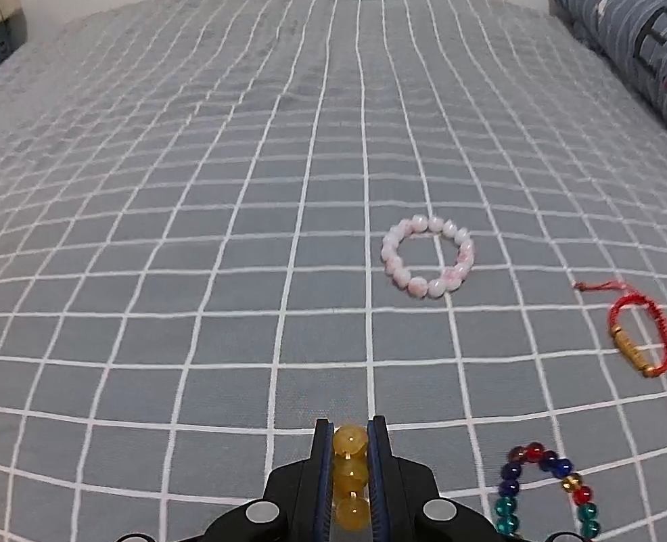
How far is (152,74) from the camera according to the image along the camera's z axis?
578mm

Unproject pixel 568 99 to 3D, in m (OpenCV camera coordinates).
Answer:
(0.367, -0.290, 0.551)

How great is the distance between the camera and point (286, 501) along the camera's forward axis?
0.076 meters

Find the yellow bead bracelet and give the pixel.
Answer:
(352,476)

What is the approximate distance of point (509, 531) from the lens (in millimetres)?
148

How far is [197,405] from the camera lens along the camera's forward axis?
0.195m

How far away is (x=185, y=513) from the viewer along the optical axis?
155 mm

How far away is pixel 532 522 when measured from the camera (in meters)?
0.152

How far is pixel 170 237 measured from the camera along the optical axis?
0.292 meters

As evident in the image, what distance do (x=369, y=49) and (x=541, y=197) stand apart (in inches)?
16.84

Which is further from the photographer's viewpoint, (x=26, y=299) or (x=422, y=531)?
(x=26, y=299)

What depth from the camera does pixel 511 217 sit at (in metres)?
0.318

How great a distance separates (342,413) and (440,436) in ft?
0.162

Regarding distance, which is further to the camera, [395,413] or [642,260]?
[642,260]

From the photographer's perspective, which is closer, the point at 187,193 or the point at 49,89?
the point at 187,193

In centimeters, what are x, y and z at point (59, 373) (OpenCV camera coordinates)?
(-16.5, 5.4, 20.4)

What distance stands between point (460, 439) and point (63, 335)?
0.243 metres

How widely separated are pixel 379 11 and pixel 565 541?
0.896 meters
